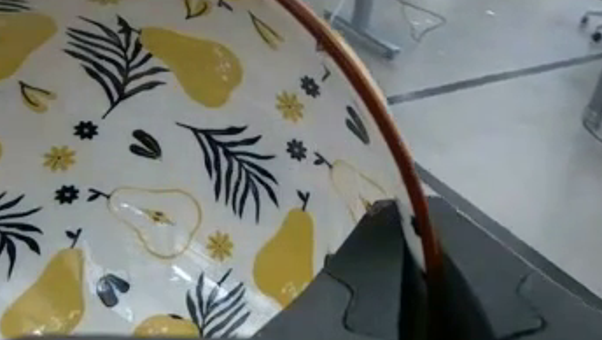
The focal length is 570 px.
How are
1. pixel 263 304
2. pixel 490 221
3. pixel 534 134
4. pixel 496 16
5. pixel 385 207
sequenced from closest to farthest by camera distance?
pixel 385 207
pixel 263 304
pixel 490 221
pixel 534 134
pixel 496 16

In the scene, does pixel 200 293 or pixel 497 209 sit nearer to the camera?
pixel 200 293

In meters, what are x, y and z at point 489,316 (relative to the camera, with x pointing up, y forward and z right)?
(-0.016, 0.064, 0.021)

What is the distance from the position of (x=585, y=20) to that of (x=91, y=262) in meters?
5.023

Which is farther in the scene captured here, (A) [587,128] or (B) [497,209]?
(A) [587,128]

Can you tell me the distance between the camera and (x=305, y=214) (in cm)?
13.7

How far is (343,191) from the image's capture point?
0.126 metres

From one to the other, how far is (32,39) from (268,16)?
0.066m

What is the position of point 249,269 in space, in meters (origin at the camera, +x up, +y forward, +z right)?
(-0.025, 0.148, -0.013)

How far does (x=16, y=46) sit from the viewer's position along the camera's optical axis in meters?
0.143

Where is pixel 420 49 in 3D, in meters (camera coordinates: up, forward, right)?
(0.756, 3.481, 0.757)

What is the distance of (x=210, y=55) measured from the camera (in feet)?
0.435

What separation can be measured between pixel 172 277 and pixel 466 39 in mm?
3888

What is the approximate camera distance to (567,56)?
3660 millimetres

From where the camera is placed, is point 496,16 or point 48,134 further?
point 496,16

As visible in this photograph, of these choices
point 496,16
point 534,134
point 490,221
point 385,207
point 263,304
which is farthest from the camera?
point 496,16

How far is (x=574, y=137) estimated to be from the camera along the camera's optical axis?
2.718 meters

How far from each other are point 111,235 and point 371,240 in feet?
0.321

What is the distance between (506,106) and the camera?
2954 millimetres

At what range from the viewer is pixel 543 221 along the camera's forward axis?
2128 millimetres

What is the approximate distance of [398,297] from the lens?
6.9 cm

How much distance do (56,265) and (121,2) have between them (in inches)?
2.98

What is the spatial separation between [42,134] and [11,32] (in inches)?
1.10
